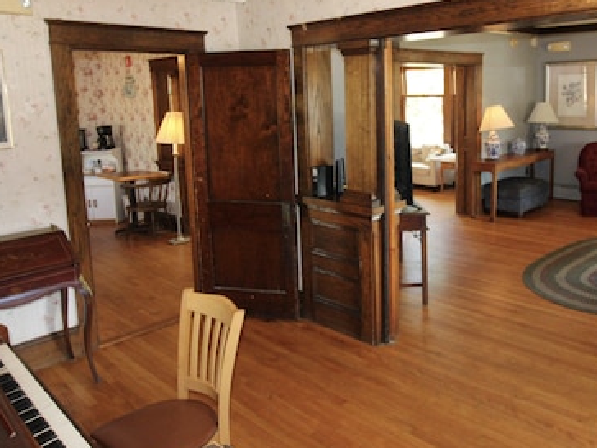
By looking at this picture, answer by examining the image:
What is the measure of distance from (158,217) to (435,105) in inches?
191

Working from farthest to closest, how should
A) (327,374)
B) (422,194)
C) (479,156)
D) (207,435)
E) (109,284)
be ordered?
(422,194) > (479,156) > (109,284) > (327,374) > (207,435)

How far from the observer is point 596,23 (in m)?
6.75

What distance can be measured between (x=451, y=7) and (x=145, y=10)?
2204mm

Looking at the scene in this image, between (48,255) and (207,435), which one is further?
(48,255)

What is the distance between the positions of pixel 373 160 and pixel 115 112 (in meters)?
5.27

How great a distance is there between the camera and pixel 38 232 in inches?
143

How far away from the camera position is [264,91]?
12.7 feet

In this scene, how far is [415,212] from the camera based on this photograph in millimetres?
4187

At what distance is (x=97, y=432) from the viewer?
2154 mm

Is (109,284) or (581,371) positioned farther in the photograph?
(109,284)

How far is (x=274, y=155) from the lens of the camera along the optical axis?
3.95m

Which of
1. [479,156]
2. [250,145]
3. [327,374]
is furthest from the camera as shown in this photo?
[479,156]

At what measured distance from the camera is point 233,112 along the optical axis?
3.98 m

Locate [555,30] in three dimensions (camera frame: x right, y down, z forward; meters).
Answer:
(3.69, -2.78, 7.34)

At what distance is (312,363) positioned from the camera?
139 inches

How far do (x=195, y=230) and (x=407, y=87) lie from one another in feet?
20.2

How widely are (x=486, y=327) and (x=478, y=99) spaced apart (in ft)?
12.7

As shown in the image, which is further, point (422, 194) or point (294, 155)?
point (422, 194)

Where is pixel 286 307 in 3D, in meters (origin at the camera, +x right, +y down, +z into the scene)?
(-0.08, 0.62, 4.19)

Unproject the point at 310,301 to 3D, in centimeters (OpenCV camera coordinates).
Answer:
(10, 56, 413)

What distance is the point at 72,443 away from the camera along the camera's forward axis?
1.71 m

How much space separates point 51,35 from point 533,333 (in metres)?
3.71
